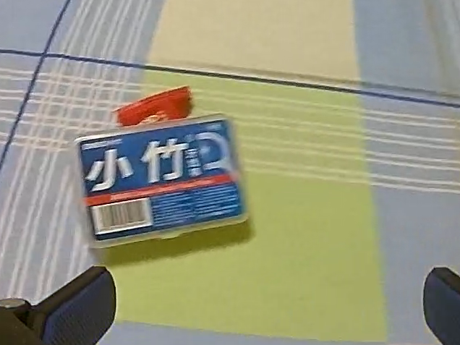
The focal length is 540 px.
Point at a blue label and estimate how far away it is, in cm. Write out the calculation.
Position in the image: (161, 176)
Edge pixels: (82, 192), (237, 166)
Size in pixels = sqrt((237 - 82)^2 + (192 - 166)^2) = 157 px
Physical size: about 7.7 cm
Depth = focal length * physical size / size in pixels = 540 * 7.7 / 157 = 26.5 cm
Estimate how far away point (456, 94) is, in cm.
38.5
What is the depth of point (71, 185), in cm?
28.8
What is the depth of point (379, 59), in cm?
39.3
